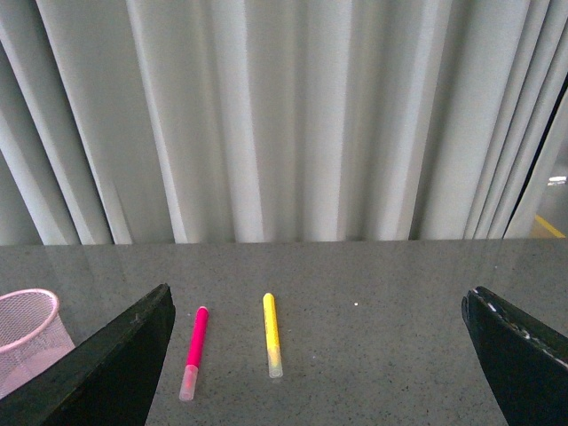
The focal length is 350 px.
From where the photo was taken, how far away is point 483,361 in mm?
91

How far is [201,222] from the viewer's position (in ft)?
2.23

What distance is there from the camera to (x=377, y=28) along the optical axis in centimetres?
53.2

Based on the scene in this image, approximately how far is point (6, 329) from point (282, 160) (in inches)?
17.84

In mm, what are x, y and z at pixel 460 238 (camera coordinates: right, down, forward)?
(330, 39, 661)

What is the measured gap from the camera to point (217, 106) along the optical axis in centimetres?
59.0

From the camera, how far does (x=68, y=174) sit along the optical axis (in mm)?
580

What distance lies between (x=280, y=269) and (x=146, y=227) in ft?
0.96

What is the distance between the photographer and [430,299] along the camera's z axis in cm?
51.8

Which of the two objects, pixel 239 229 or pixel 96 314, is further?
pixel 239 229

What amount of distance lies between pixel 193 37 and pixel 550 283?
0.67 m

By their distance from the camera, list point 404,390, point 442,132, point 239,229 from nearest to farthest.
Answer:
point 404,390
point 442,132
point 239,229

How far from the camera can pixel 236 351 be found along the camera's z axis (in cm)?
44.1

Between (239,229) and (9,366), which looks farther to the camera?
(239,229)

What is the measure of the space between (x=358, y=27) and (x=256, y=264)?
0.39 m

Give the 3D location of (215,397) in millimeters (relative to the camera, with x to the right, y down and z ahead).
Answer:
(-77, 198, 387)

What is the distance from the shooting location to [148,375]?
0.280 ft

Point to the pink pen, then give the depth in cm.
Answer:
(193,352), 42.8 cm
